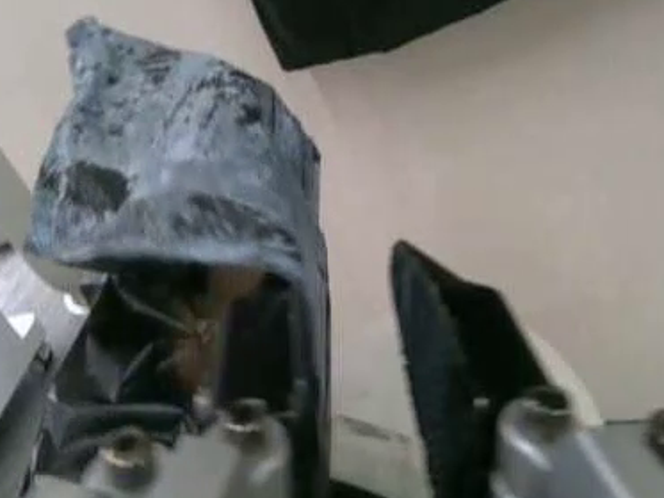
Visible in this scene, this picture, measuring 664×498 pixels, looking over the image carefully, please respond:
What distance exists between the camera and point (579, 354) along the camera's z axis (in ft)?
1.73

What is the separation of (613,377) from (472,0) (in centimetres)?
31.9

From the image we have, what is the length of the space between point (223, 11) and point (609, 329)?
0.37 meters

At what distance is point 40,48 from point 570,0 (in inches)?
17.27

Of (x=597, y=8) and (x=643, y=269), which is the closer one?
(x=597, y=8)

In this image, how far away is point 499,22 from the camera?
1.261ft

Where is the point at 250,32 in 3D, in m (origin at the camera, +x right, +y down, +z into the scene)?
(-0.063, -0.123, 0.440)

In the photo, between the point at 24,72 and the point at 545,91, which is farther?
the point at 24,72

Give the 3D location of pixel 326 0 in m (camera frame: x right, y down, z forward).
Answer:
(-0.004, -0.118, 0.372)

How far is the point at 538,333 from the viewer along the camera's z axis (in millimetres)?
524

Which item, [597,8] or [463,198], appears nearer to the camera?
[597,8]

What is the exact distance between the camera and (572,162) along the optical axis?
1.390ft

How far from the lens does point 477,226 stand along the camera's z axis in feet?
1.58

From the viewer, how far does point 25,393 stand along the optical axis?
1.23 meters

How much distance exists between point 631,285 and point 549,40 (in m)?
0.18

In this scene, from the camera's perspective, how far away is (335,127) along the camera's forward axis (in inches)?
18.43

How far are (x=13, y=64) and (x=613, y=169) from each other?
524 mm

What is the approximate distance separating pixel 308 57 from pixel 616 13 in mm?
190

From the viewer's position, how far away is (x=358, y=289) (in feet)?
1.85

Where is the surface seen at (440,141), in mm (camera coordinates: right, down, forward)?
(81, -61, 447)

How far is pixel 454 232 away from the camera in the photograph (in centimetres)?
49.2
